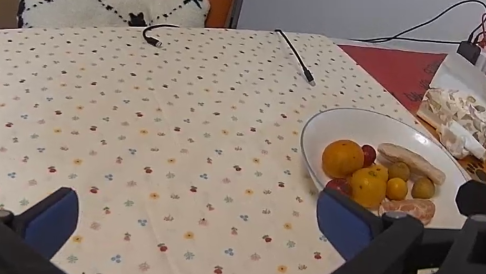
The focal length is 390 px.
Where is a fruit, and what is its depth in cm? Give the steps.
Pixel: (342, 157)
Endpoints: (342, 139), (342, 177)
Size in the image = 177 − 139 = 38 px
Physical size ≈ 3.8 cm
Depth = focal length × physical size ÷ size in the image = 390 × 3.8 ÷ 38 = 39.0 cm
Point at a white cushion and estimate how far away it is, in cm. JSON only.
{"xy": [47, 2], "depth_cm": 86.9}
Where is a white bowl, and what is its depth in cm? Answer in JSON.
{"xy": [363, 126], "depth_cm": 43.8}
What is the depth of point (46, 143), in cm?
35.7
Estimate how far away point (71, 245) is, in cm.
27.0
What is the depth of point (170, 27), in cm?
65.4
